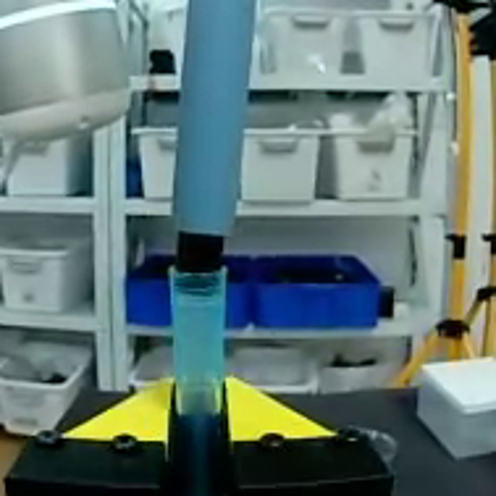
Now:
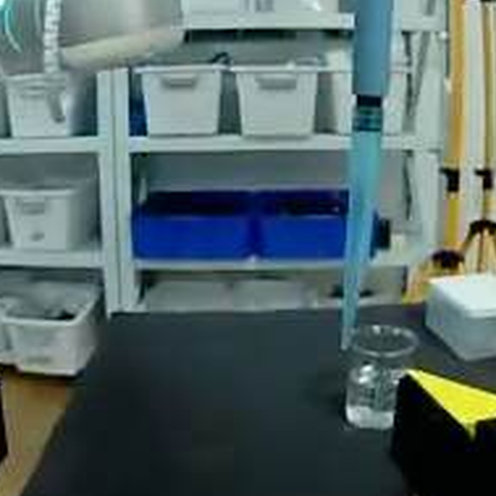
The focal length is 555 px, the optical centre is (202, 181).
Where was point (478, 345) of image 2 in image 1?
[473, 440]
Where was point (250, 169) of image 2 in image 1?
[250, 234]
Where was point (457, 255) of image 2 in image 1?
[463, 324]
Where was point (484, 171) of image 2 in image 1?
[491, 237]
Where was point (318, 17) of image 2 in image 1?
[322, 78]
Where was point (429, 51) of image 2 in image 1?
[435, 112]
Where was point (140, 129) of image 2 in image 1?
[136, 192]
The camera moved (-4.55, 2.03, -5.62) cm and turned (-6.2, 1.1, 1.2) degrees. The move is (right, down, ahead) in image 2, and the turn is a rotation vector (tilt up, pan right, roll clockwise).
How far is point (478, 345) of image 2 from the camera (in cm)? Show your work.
Match in image 1: (473, 440)
Lens distortion: too large to triangulate
Depth ≈ 57.1 cm
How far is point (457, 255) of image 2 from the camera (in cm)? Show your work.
Match in image 1: (463, 324)
Lens distortion: too large to triangulate
Depth ≈ 175.0 cm
